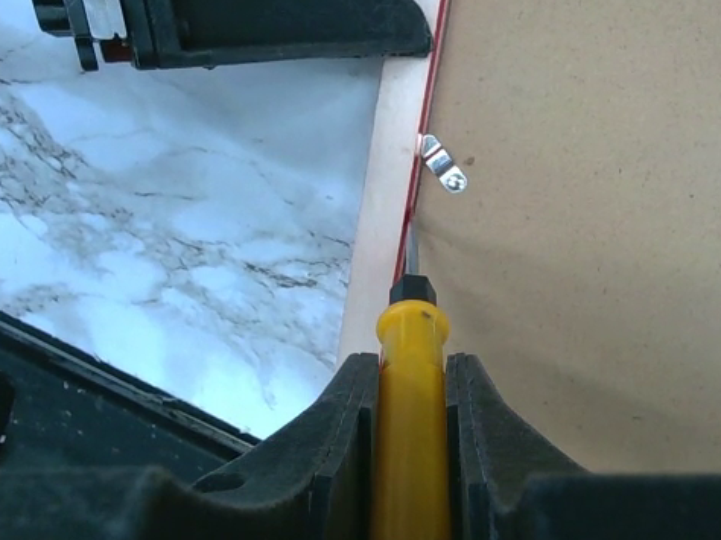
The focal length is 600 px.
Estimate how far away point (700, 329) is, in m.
0.204
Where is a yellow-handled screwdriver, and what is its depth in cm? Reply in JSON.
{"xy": [411, 467], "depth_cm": 8.0}
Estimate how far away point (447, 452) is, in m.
0.085
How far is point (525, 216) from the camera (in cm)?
20.5
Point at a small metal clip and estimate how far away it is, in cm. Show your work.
Location: (441, 163)
Edges: (421, 139), (463, 191)
Size in the image = sqrt((463 - 421)^2 + (191 - 139)^2) = 67 px
Real size: about 2.3 cm
Depth = focal length * real size / size in the image = 600 * 2.3 / 67 = 20.6 cm
